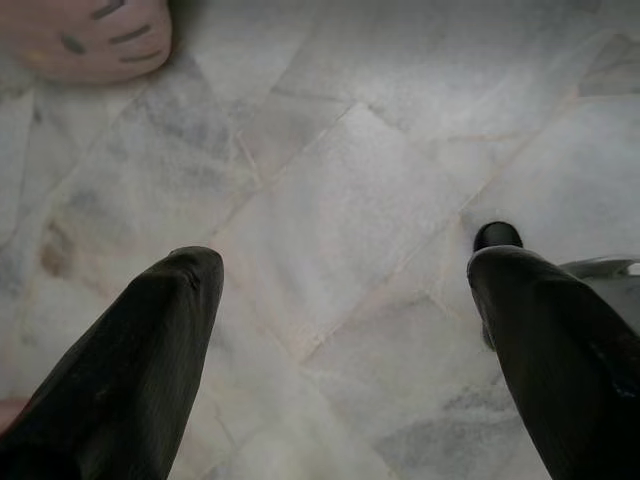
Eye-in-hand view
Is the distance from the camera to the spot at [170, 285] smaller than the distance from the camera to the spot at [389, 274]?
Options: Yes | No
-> Yes
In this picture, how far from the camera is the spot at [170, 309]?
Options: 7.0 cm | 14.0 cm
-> 7.0 cm
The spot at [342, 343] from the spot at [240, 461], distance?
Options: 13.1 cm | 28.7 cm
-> 28.7 cm
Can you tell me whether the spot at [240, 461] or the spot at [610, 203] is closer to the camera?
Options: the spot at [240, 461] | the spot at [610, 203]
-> the spot at [610, 203]
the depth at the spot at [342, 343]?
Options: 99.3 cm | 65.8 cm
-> 65.8 cm
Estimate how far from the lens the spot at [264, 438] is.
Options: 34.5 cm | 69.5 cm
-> 69.5 cm
